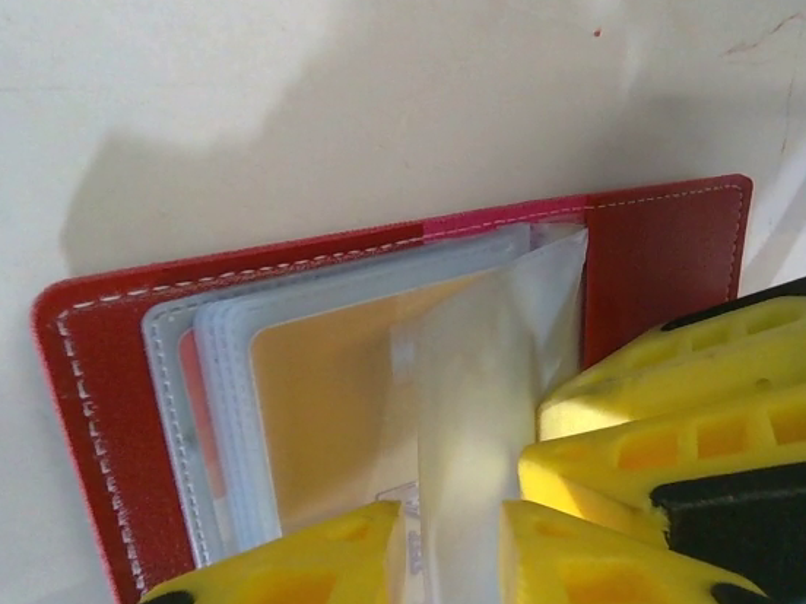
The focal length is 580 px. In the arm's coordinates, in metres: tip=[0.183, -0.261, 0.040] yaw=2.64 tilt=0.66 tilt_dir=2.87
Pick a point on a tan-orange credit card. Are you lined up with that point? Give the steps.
Tan-orange credit card: pixel (324, 404)
Going straight down, the gripper lands at: (410, 494)
Error right in the picture ≈ -0.014 m
Error up in the picture ≈ 0.022 m
Picture right, in the arm's axes = (cos(yaw), sin(yaw)) = (cos(2.64), sin(2.64)) = (-0.877, 0.481)
Picture up, in the arm's axes = (-sin(yaw), cos(yaw)) = (-0.481, -0.877)
Move = error right × picture right + error up × picture up = -0.014 × (-0.877, 0.481) + 0.022 × (-0.481, -0.877) = (0.002, -0.026) m
Target = tip + move = (0.183, -0.261) + (0.002, -0.026) = (0.185, -0.287) m
Length of the move = √(0.002² + (-0.026)²) = 0.026 m
Lined up (within 0.02 m)? 0.026 ≥ 0.02, so no
